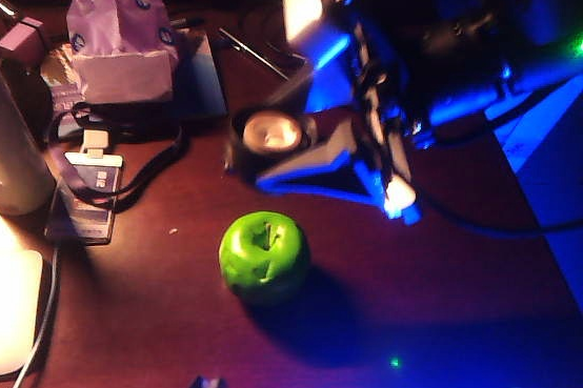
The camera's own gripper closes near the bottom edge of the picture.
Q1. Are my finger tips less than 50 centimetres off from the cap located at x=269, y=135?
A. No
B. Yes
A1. B

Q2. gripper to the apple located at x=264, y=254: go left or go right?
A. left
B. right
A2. B

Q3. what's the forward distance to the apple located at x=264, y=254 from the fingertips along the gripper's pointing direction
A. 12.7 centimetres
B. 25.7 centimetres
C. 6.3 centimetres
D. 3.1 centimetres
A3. B

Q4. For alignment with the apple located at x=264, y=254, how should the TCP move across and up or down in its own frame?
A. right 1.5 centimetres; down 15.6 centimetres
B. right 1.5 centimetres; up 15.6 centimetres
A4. A

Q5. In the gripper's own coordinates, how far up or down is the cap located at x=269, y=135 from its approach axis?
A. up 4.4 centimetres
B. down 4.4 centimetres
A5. B

